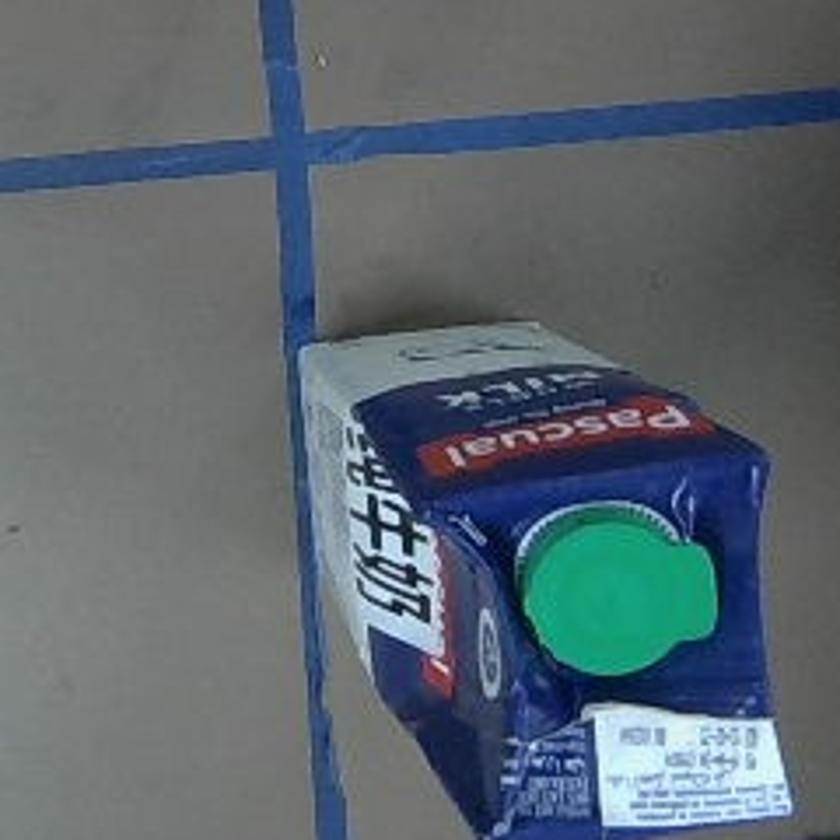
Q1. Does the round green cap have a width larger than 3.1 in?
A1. no

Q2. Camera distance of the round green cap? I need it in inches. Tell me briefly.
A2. It's 12.2 in away.

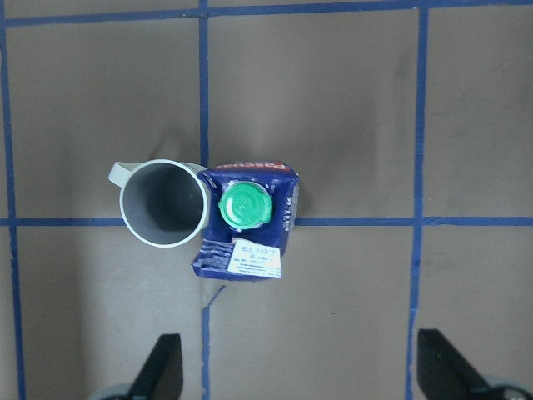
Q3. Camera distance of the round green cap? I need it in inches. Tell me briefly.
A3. It's 9.9 in away.

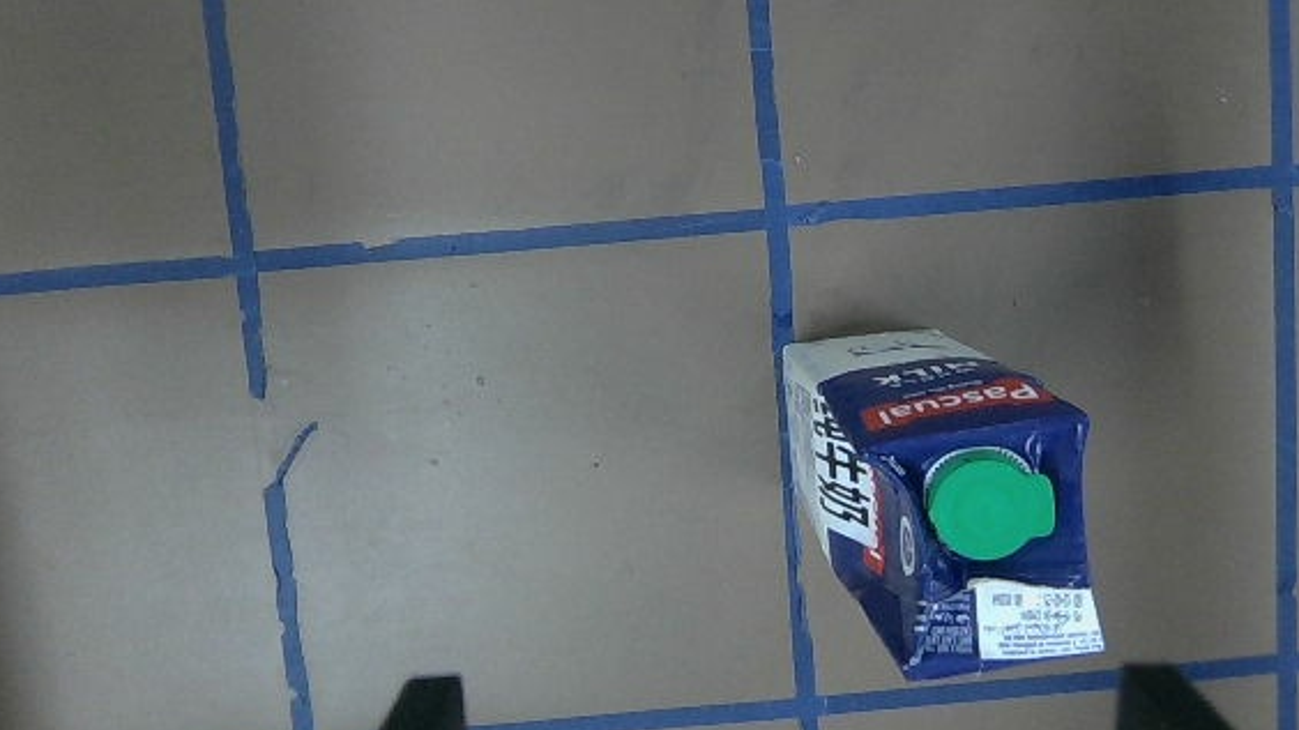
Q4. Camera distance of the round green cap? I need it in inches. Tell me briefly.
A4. It's 12.3 in away.

